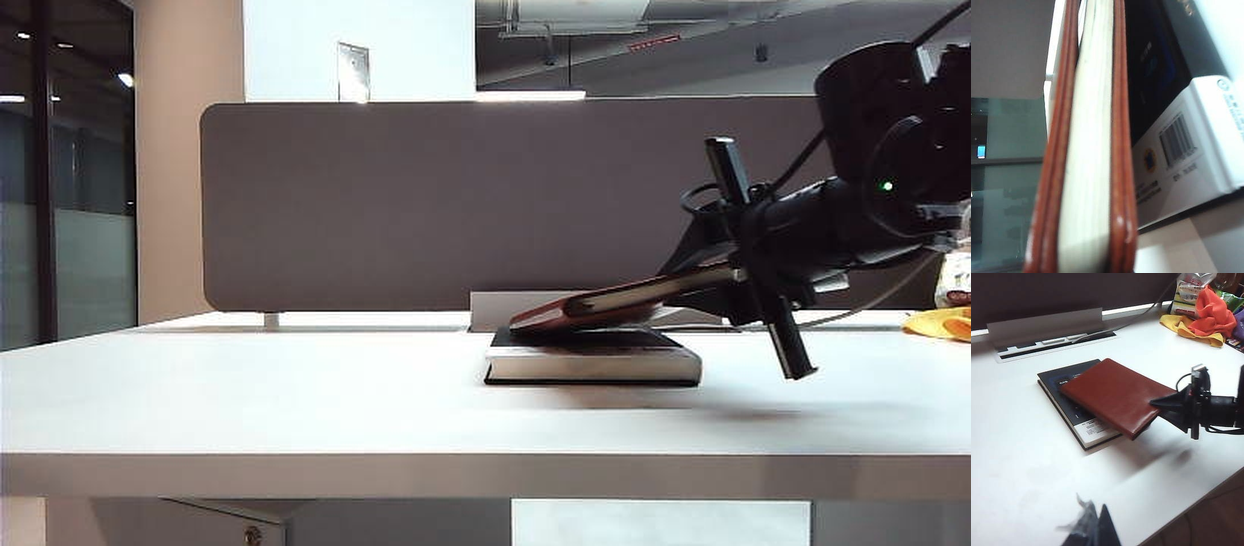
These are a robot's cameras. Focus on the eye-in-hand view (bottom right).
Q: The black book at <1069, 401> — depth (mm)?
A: About 583 millimetres.
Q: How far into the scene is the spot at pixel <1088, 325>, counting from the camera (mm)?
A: About 891 millimetres.
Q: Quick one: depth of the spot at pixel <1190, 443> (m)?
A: About 0.564 metres.
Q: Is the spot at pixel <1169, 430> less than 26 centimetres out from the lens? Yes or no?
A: No.
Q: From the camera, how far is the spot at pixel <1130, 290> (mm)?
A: About 940 millimetres.
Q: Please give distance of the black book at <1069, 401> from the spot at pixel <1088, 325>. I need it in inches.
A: About 16.2 inches.
